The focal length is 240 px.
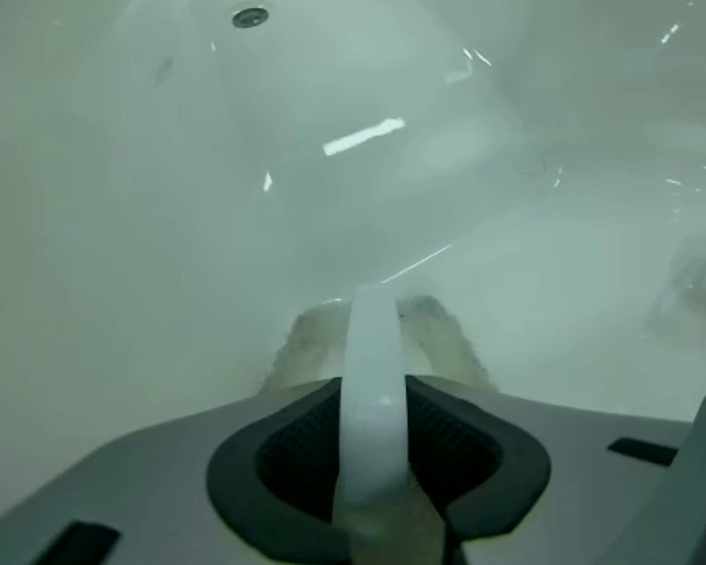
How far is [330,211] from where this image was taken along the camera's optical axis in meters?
0.280

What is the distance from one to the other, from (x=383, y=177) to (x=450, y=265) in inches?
5.40

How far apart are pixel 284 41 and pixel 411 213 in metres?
0.327

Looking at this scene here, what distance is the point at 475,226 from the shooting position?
294 mm

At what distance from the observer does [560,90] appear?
245 mm

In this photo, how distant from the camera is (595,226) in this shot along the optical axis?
27.9 centimetres

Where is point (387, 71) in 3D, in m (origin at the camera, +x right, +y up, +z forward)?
(0.047, 0.312, 0.288)

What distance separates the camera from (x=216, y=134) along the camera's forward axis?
0.829 ft

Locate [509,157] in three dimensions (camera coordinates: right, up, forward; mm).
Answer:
(238, 188, 306)

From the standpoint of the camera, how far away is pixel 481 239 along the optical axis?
11.52 inches

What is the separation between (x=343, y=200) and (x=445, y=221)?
0.132 meters

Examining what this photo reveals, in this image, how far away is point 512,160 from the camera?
30.6 centimetres

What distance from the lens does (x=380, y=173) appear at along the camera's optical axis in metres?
0.285

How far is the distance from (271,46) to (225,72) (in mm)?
82

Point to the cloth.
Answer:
[434, 327]
